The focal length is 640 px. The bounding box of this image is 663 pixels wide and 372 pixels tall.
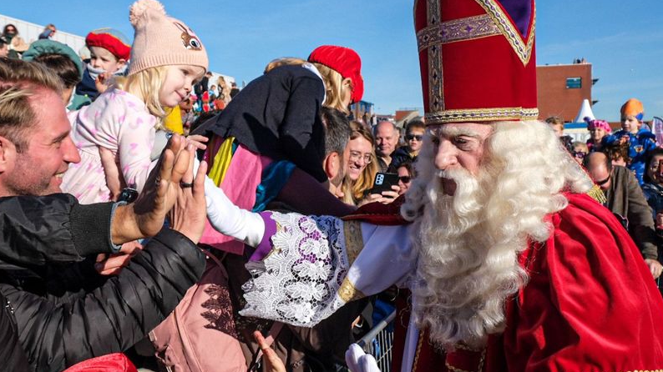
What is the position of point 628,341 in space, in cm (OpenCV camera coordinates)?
(82, 43, 180)

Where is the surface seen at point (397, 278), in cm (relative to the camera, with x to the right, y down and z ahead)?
(24, 35, 242)

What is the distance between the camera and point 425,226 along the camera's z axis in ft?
7.40

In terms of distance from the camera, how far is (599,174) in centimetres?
567

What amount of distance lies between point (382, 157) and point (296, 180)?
16.3 ft

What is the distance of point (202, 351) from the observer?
8.87ft

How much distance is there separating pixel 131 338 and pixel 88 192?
61.8 inches

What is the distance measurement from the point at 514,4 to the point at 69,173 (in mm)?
2235

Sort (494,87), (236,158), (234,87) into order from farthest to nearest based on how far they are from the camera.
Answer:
(234,87) > (236,158) > (494,87)

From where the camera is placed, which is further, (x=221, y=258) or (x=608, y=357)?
(x=221, y=258)

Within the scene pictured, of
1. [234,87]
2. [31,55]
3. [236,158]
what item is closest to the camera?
[236,158]

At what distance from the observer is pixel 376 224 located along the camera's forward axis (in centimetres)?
247

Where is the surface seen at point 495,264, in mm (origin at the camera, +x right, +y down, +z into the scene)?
(515, 249, 2048)

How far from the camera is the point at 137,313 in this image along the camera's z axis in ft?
5.76

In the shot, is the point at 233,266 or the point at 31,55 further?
the point at 31,55

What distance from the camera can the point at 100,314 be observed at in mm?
1728

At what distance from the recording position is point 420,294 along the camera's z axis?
2254 millimetres

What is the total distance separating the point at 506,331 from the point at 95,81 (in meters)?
4.20

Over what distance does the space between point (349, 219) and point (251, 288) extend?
0.46 meters

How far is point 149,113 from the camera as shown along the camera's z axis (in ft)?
10.5

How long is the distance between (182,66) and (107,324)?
185 centimetres

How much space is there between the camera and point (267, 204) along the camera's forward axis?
306 centimetres
